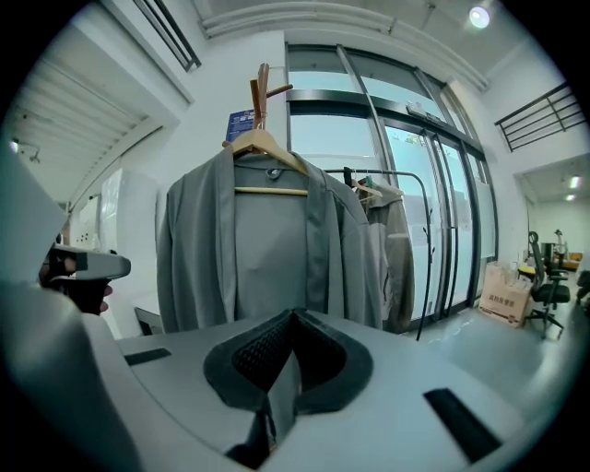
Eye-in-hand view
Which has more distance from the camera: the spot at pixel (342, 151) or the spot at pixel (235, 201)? The spot at pixel (342, 151)
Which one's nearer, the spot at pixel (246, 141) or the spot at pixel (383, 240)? The spot at pixel (246, 141)
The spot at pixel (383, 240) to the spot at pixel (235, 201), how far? 73.4 cm
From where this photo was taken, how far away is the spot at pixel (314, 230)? 23.5 cm
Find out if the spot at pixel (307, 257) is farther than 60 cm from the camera No
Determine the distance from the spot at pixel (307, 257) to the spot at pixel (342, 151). 143.3 cm
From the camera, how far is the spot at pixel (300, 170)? 25.4 cm
